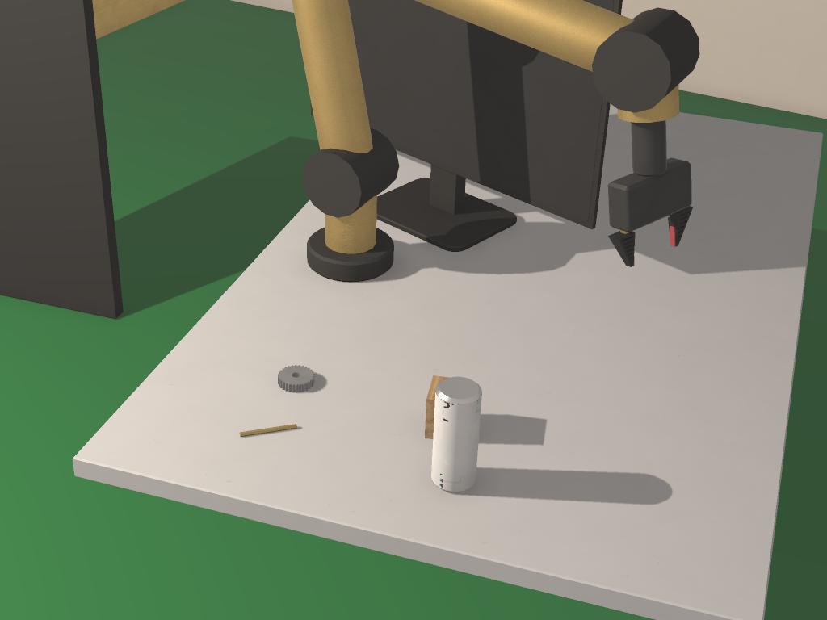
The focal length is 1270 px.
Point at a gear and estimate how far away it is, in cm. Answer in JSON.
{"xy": [295, 379], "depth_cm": 166.4}
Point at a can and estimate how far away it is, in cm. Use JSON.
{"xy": [455, 433], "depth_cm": 144.5}
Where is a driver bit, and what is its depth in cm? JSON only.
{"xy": [268, 430], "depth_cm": 157.9}
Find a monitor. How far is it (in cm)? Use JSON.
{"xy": [477, 121], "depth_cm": 196.7}
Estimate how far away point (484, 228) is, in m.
2.056
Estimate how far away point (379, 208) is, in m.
2.104
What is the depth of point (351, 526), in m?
1.439
